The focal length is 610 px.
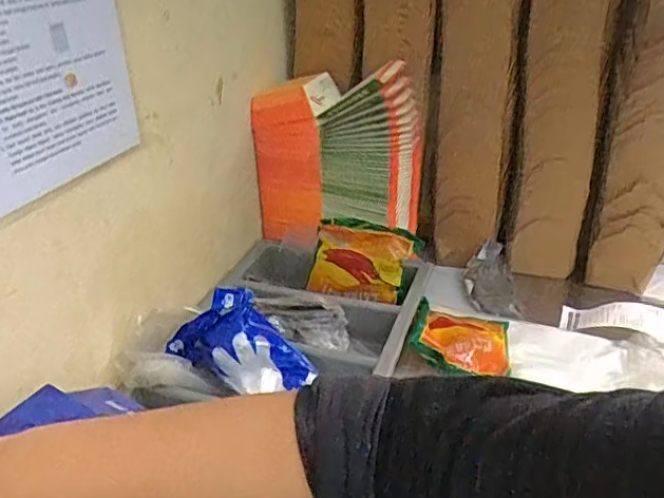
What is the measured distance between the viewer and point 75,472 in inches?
11.89

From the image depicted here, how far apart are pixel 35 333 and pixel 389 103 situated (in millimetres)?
519

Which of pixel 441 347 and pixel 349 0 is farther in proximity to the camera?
pixel 349 0

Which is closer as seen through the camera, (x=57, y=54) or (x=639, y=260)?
(x=57, y=54)

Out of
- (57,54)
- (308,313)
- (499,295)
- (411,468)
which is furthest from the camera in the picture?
(499,295)

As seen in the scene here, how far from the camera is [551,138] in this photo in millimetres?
845

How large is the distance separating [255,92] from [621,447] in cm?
76.9

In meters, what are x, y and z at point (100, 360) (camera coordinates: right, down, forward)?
(-0.246, 0.118, 0.644)

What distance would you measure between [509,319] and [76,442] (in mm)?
687

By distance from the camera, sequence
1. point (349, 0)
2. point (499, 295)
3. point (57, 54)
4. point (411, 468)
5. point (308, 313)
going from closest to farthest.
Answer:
1. point (411, 468)
2. point (57, 54)
3. point (308, 313)
4. point (349, 0)
5. point (499, 295)

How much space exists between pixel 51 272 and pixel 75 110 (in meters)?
0.15

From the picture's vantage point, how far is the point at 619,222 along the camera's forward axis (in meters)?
0.88

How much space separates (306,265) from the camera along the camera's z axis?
951 millimetres

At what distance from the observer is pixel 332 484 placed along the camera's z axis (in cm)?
30.3

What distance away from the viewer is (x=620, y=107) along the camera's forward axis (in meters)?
0.74

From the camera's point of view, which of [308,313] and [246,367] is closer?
[246,367]

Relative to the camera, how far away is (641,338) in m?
0.81

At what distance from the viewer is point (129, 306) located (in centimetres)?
67.8

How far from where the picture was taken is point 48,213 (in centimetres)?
55.2

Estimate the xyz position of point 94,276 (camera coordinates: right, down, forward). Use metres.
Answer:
(-0.246, 0.029, 0.626)

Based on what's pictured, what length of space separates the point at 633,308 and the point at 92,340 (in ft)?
2.39

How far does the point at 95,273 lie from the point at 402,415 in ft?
1.41

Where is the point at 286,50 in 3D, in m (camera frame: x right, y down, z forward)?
(-0.076, -0.331, 1.008)
